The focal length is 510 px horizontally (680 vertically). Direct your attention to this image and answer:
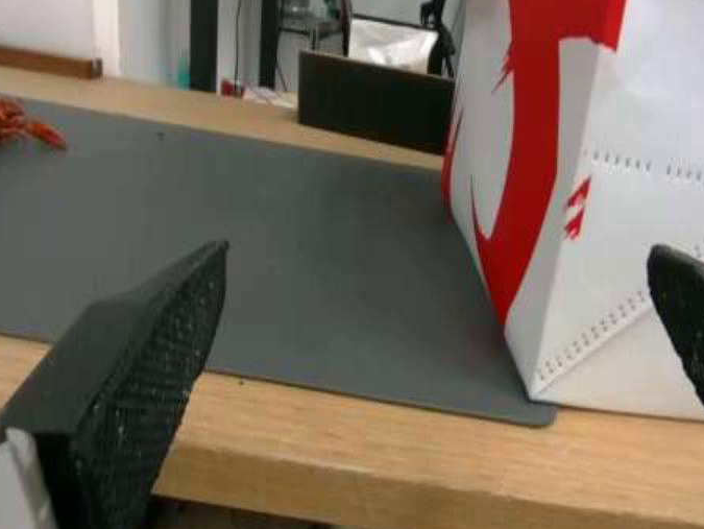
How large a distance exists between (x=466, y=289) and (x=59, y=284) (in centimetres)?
24.2

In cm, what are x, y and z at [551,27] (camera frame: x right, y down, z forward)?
(9.6, -8.5, 23.1)

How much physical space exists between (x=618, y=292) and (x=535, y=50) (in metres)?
0.099

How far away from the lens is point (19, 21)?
80.2 cm

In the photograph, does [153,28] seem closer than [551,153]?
No

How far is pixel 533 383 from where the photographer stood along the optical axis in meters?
0.235

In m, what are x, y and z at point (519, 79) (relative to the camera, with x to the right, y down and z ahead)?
(0.091, -0.074, 0.263)

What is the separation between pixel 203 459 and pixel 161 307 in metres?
0.125

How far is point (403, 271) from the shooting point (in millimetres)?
352

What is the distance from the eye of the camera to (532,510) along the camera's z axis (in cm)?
19.0

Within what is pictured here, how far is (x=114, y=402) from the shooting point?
74mm

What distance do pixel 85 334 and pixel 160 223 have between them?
299mm

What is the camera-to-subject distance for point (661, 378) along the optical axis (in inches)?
9.07

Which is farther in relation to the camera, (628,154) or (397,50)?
(397,50)

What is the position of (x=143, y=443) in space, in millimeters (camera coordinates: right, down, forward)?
(-32, 21, 82)

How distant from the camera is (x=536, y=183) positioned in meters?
0.242

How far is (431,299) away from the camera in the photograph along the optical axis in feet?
1.050

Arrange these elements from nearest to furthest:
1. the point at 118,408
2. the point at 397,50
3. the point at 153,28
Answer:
the point at 118,408, the point at 397,50, the point at 153,28

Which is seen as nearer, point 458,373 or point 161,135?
point 458,373

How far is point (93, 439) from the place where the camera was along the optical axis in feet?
0.226

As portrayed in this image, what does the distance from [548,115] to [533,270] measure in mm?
57

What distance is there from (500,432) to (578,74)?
0.123 m

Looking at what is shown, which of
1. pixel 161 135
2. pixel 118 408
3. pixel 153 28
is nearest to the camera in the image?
pixel 118 408
